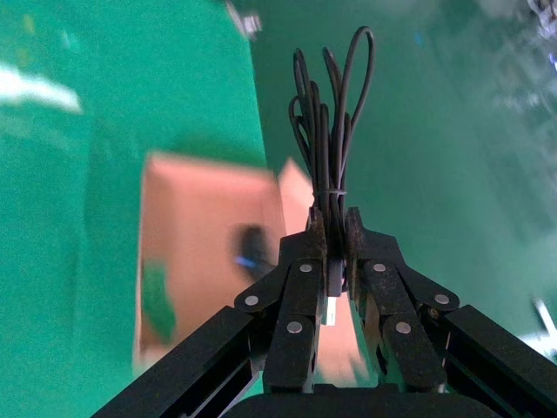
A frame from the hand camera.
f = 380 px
What depth would a depth sensor at the camera report for the mouse near column 252, row 246? (in cm) A rough figure will do.
Answer:
49 cm
The point at column 49, row 185 vs the point at column 80, row 65: is the first one farther from the camera? Reply YES or NO.
Answer:
NO
Next: the point at column 2, row 229 or the open cardboard box near column 191, row 226, which is closer to the camera?
Answer:
the point at column 2, row 229
distance from camera to the point at column 197, row 90? (in cm) A rough figure will do.
Answer:
58 cm
